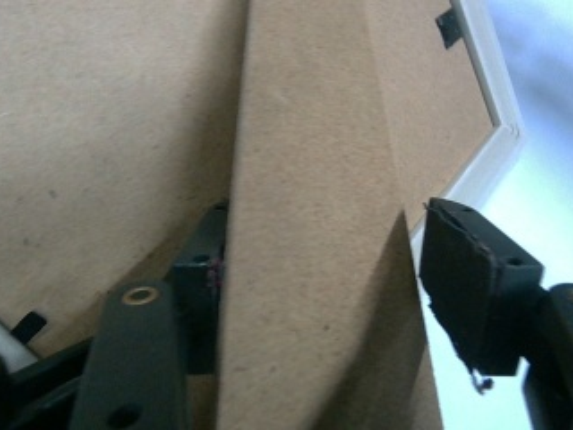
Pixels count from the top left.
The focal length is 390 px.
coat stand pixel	No coat stand in this image
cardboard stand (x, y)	<317, 269>
